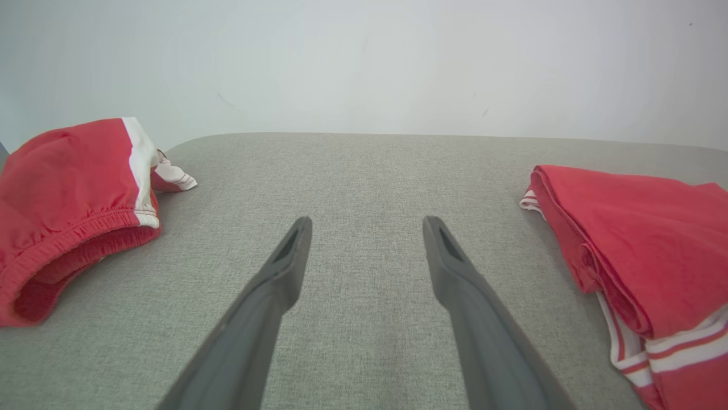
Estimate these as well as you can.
What is the depth separation between the spot at x=298, y=354 and the spot at x=117, y=96, the farther of the two, in meters?
=> about 0.439 metres
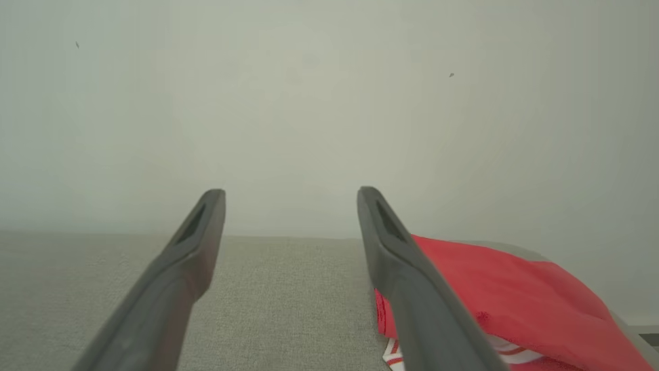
What is the depth separation between the spot at x=580, y=368 and the spot at x=170, y=85, the farther of the two, in meters?
=> about 0.267 metres
